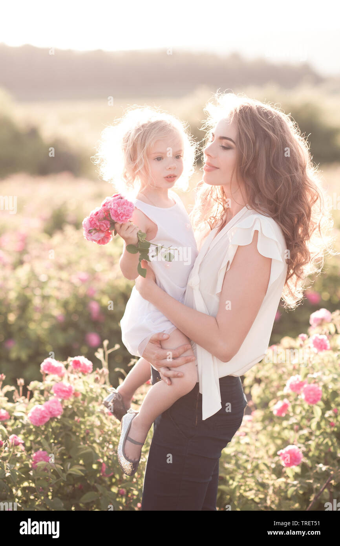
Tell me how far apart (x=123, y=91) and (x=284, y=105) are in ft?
58.1

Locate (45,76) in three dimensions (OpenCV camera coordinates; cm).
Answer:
(-889, -1404, 3369)

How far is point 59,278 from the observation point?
14.7 ft

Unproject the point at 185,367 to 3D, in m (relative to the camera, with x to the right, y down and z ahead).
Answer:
(0.06, 0.37, 1.83)

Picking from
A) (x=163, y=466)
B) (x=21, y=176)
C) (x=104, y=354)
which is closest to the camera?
(x=163, y=466)

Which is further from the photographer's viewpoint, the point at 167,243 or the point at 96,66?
the point at 96,66

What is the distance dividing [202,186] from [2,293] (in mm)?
2731

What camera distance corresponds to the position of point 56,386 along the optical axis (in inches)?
91.3

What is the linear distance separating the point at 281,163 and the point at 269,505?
184 centimetres

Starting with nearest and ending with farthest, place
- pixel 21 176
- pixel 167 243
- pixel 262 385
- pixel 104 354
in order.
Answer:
pixel 167 243, pixel 262 385, pixel 104 354, pixel 21 176

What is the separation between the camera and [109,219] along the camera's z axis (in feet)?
5.79

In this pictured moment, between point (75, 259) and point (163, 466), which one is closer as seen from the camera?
point (163, 466)

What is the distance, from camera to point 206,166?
188 cm

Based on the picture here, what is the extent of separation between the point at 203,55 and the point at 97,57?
352 inches

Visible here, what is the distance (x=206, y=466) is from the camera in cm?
180

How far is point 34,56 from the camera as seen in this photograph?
30.7 m

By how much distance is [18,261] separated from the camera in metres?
5.47

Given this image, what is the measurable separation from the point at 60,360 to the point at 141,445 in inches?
97.0

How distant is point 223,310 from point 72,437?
44.5 inches

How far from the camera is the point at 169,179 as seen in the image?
219 cm

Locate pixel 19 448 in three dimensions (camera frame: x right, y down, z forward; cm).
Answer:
(-73, 85, 229)

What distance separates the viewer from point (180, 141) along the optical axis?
2221 millimetres

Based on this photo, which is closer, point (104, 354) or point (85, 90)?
point (104, 354)
